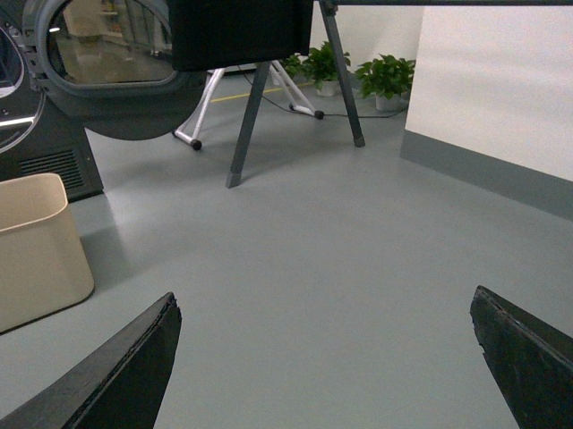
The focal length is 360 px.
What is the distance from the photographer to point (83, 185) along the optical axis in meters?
1.25

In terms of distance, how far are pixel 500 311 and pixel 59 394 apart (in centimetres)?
9.7

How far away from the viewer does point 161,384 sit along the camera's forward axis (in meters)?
0.09

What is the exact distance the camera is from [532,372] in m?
0.08

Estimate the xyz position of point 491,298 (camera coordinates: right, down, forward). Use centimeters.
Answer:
(5.3, 2.0, 9.1)

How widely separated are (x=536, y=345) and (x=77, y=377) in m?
0.09

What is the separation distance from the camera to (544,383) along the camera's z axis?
7.4cm

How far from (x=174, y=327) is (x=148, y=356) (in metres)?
0.01

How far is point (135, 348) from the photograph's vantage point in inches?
2.99

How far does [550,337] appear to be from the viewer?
3.00 inches

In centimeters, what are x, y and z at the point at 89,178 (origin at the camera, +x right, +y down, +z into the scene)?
(-70.1, -14.4, 125.5)

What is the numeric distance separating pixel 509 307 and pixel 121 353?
91mm

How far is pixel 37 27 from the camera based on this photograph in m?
0.99

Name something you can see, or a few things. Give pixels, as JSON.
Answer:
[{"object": "clothes hanger", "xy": [246, 125]}, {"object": "grey floor", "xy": [313, 232]}, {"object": "beige hamper", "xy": [36, 251]}, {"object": "black shirt", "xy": [237, 30]}]

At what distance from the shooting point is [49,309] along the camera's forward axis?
81.6cm
